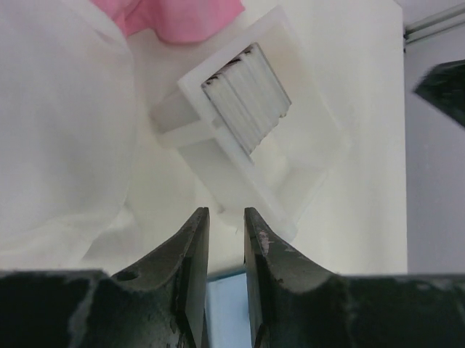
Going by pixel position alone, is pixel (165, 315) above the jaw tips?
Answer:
No.
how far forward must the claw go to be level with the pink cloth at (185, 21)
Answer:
The pink cloth: 17cm.
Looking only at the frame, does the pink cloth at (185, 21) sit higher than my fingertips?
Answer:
Yes.
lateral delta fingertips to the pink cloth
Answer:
Roughly 3cm to the left for the pink cloth.
